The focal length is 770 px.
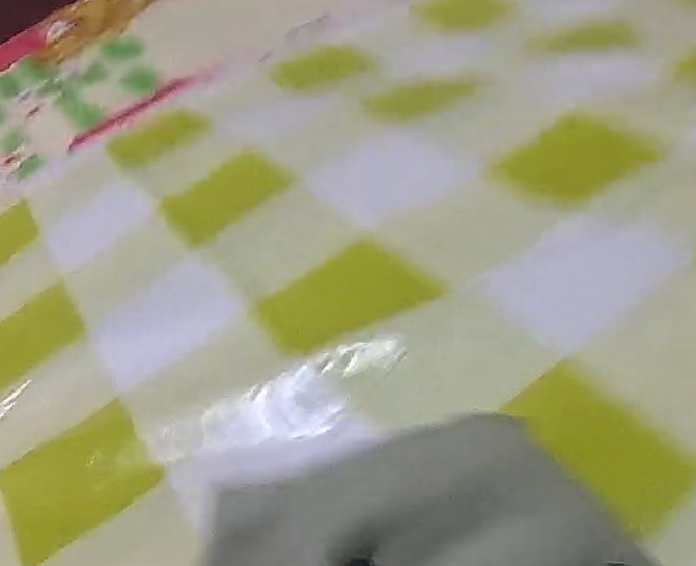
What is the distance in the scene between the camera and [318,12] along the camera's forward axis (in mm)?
549

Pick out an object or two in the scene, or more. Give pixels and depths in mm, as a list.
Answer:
- pants (465, 511): 160 mm

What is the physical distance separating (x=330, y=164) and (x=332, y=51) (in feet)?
0.529

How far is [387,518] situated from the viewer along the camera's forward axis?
16.5 cm

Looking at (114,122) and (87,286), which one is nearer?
(87,286)

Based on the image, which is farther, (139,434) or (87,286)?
(87,286)

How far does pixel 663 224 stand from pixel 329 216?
0.130 metres

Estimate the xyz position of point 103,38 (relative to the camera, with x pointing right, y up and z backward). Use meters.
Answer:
(-0.245, 0.242, -0.712)

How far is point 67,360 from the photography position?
0.295 m

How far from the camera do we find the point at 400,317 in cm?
24.6

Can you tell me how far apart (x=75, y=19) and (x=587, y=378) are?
2.804ft

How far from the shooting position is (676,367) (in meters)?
0.193

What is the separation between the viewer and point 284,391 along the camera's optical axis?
0.778 feet

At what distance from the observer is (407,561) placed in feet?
0.511

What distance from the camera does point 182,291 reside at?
0.304 m

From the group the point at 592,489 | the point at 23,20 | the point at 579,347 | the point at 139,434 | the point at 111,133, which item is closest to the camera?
the point at 592,489

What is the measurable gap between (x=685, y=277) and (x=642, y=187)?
0.055 m

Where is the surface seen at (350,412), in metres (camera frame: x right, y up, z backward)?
(0.000, -0.037, -0.220)
